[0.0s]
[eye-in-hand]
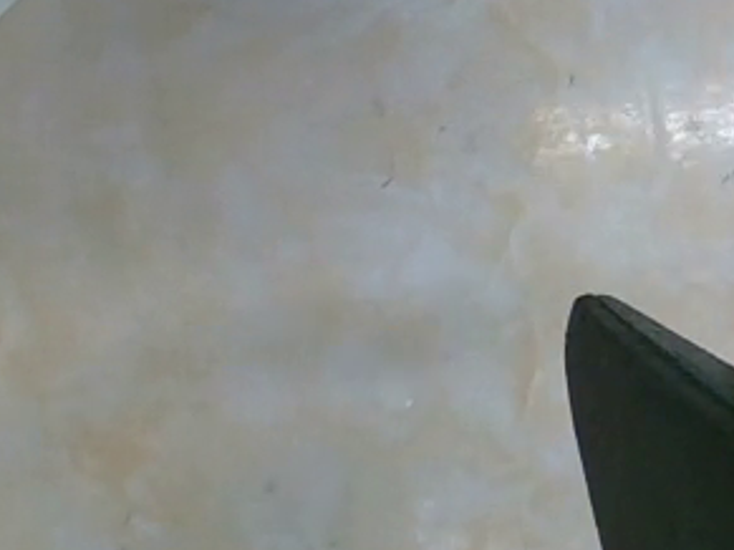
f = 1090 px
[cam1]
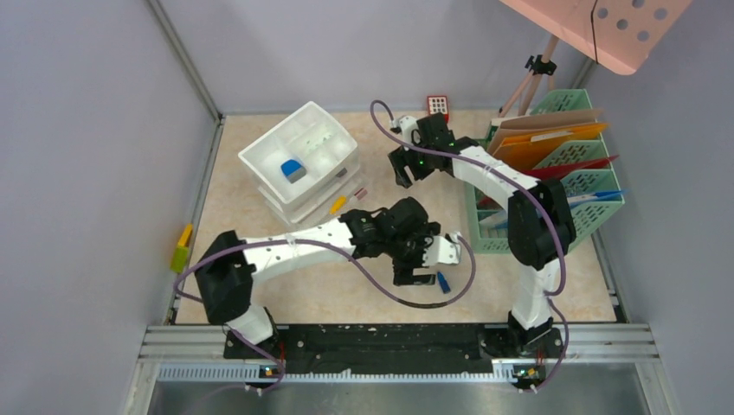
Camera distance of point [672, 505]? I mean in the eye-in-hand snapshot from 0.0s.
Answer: 11.5 cm
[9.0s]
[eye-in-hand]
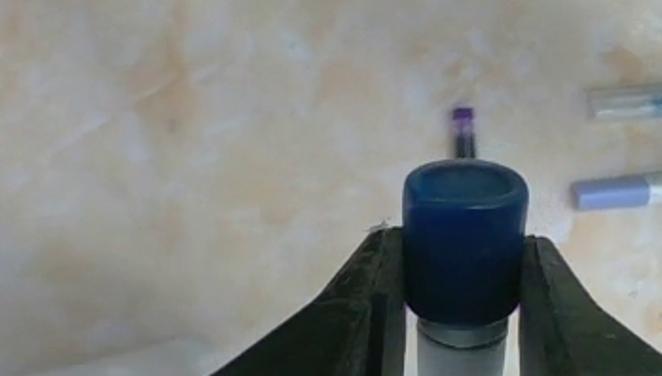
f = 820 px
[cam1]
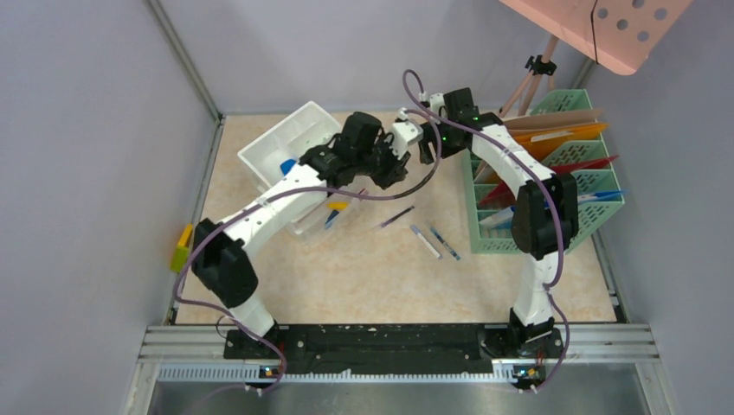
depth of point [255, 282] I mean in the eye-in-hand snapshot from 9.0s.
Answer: 37.6 cm
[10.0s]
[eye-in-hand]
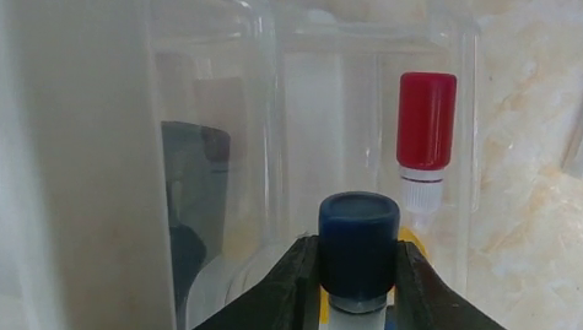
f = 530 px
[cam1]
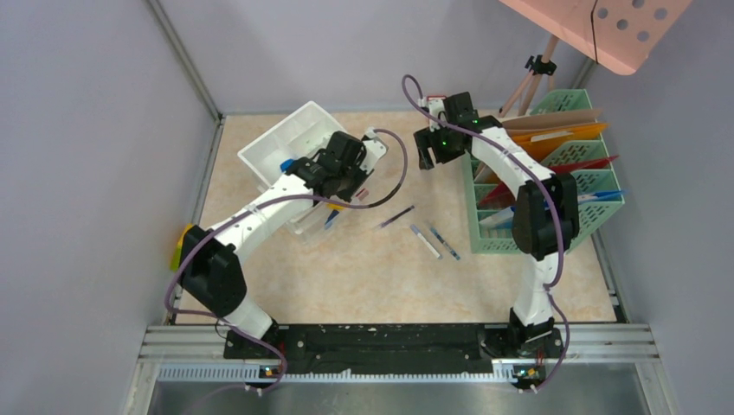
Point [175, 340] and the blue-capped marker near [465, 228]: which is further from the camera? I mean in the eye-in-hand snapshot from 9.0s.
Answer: point [175, 340]
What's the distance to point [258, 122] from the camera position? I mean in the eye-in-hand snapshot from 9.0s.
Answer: 37.8 cm
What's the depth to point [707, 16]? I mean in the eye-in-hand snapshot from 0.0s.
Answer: 26.1 cm
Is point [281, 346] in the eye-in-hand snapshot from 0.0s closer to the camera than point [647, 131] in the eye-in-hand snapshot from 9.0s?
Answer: yes
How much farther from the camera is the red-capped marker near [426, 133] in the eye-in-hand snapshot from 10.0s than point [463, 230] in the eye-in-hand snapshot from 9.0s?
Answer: 6.0 cm
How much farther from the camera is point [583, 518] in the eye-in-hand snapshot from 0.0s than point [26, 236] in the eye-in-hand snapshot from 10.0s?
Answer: 20.7 cm
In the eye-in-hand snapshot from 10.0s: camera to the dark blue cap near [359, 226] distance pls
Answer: 13.3 cm
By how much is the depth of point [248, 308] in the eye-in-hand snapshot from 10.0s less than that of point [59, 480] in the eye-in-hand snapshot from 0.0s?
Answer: 19.7 cm
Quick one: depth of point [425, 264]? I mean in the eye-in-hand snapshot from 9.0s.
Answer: 13.4 cm
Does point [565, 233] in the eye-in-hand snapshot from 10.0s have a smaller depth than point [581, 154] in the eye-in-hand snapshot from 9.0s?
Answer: yes
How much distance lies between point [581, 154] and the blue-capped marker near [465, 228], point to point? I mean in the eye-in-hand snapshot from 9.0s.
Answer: 24.0 cm
